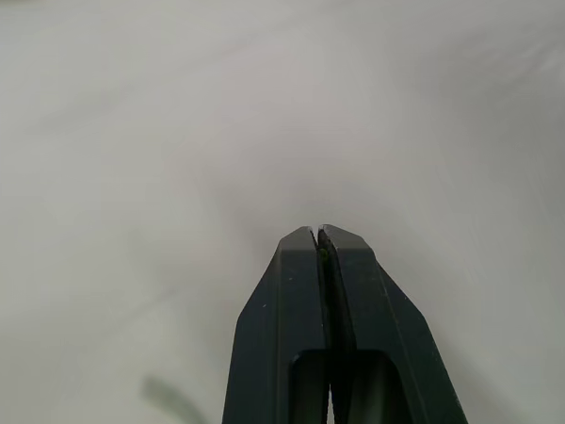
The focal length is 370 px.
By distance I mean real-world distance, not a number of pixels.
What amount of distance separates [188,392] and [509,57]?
27.6 centimetres

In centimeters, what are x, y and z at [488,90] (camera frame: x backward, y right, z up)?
(-22.8, 12.8, 7.5)

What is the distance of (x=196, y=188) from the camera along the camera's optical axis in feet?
0.58

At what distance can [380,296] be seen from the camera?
0.07 meters

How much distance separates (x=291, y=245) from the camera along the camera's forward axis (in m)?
0.08

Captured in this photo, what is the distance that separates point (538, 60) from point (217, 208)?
0.783 feet

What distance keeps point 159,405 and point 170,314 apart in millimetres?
31

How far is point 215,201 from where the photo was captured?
0.17 meters

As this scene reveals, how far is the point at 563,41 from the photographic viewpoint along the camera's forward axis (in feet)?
0.85

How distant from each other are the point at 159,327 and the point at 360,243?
3.75 inches

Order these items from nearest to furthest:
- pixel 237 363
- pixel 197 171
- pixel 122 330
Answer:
pixel 237 363 < pixel 122 330 < pixel 197 171

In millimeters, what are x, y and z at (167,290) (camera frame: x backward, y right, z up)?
(-147, -46, -31)

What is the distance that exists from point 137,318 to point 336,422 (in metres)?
0.10

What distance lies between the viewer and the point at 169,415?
128mm

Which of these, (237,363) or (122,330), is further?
(122,330)

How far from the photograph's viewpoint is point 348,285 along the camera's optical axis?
0.07m

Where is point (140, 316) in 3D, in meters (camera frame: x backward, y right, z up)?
(-0.142, -0.054, -0.040)

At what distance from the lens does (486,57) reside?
24.4 cm

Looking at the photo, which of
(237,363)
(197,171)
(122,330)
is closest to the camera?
(237,363)

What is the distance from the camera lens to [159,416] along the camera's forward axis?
0.418 ft

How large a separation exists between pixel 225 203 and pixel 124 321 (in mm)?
65

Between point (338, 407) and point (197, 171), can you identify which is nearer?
point (338, 407)
